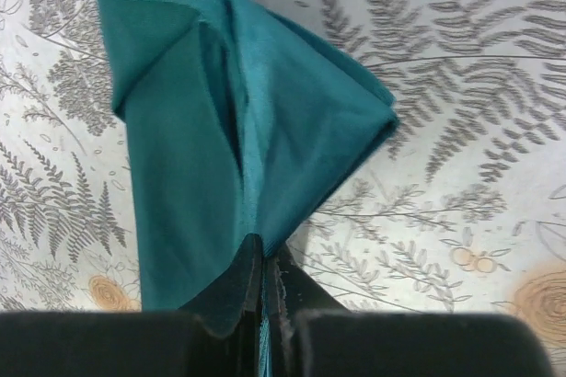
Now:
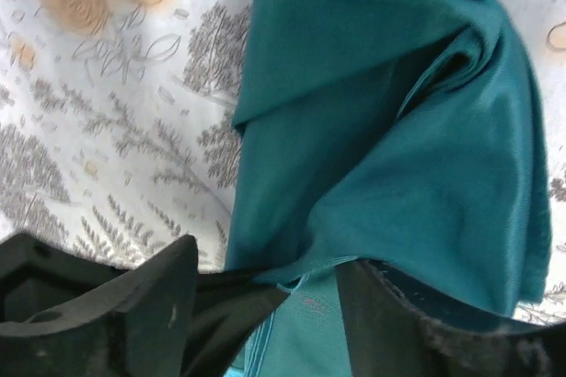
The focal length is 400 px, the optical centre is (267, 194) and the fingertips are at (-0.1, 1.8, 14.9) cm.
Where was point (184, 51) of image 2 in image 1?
[26, 3]
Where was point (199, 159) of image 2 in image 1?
[51, 95]
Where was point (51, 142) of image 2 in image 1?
out of view
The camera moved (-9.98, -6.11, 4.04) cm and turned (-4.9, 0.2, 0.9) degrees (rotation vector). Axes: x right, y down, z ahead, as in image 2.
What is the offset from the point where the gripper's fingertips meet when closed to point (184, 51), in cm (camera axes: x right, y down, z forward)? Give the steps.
In image 1: (26, 3)
Lens distortion: small
Corrected for the turn = (26, 3) rotated by (4.9, -0.2, -0.9) degrees = (10, -37)
Parallax in x = 10 − 184 = -174 px
Pixels from centre = 10 − 267 = -257 px
Depth = (focal length × move right − pixels from centre × move ahead) / parallax = (400 × (-9.98) − (-257) × 4.04) / (-174) = (-3992 − (-1038.28)) / (-174) = -2953.72 / (-174) = 17.0 cm
Right of the camera = (x − centre x) × depth / focal length = (184 − 267) × 17.0 / 400 = -3.5 cm
Down from the camera = (y − centre y) × depth / focal length = (51 − 194) × 17.0 / 400 = -6.1 cm
Offset = (right, down, depth) − fingertips = (-3.5, -6.1, 17.0) − (-0.1, 1.8, 14.9) = (-3.4, -7.9, 2.1) cm
Would the fingertips close on that exact spot? no
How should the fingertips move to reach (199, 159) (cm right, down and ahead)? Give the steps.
In image 1: (51, 95)
Lens distortion: small
Corrected for the turn = (51, 95) rotated by (4.9, -0.2, -0.9) degrees = (42, 61)
Parallax in x = 42 − 199 = -157 px
Pixels from centre = 42 − 267 = -225 px
Depth = (focal length × move right − pixels from centre × move ahead) / parallax = (400 × (-9.98) − (-225) × 4.04) / (-157) = (-3992 − (-909)) / (-157) = -3083 / (-157) = 19.6 cm
Right of the camera = (x − centre x) × depth / focal length = (199 − 267) × 19.6 / 400 = -3.3 cm
Down from the camera = (y − centre y) × depth / focal length = (159 − 194) × 19.6 / 400 = -1.7 cm
Offset = (right, down, depth) − fingertips = (-3.3, -1.7, 19.6) − (-0.1, 1.8, 14.9) = (-3.2, -3.5, 4.7) cm
Would the fingertips close on that exact spot? no
